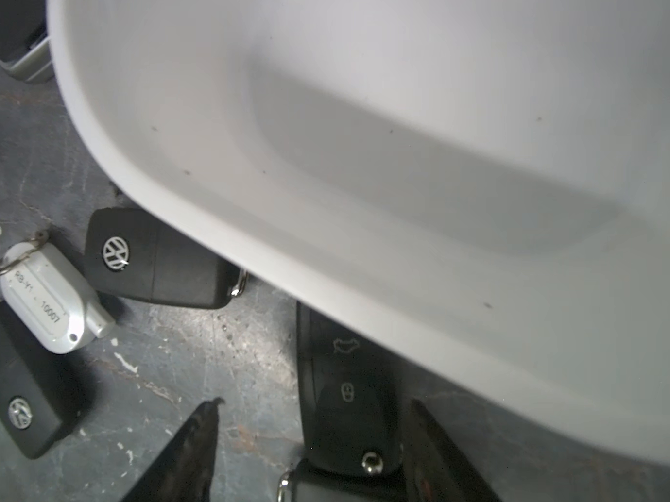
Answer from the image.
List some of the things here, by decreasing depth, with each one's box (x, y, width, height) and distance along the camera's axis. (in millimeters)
1. black car key: [84, 208, 162, 101], 124 mm
2. black car key: [297, 303, 104, 174], 106 mm

